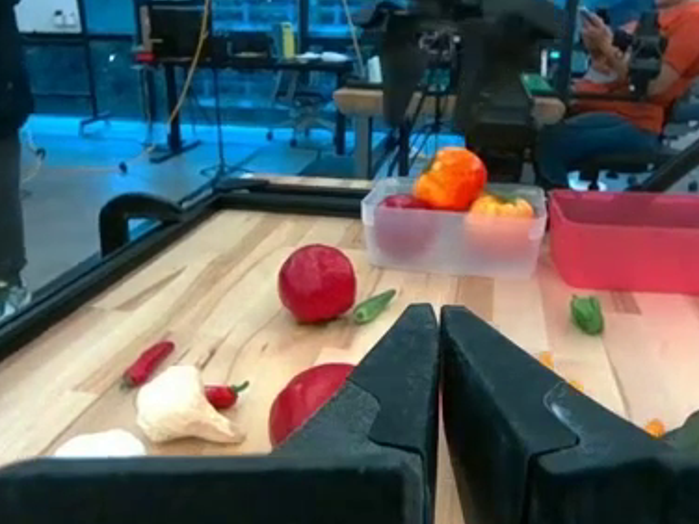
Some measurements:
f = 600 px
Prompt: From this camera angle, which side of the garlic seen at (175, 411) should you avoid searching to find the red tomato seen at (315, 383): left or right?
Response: Left.

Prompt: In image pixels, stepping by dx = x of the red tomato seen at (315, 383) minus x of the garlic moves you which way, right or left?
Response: Right.

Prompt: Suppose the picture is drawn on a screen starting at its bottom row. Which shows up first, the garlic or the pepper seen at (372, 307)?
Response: The garlic.

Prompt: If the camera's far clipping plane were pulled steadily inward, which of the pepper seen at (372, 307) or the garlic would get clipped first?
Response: The pepper.

